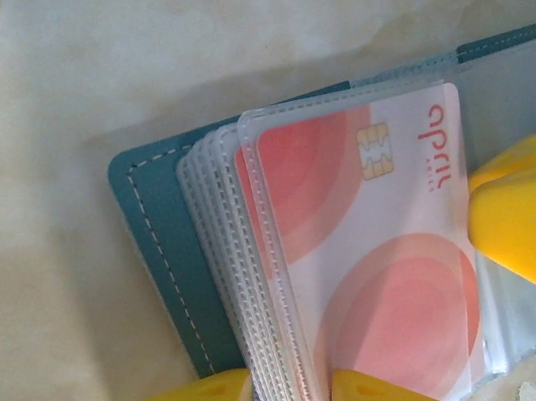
Say someone nudges the pinkish credit card at (375, 230) straight toward the middle of the picture. Would it slide right or left?
(1) right
(2) left
-> 2
Starting from the middle of the photo, should the arm slide right or left to avoid the card holder at (158, 240)?
(1) left
(2) right
-> 2
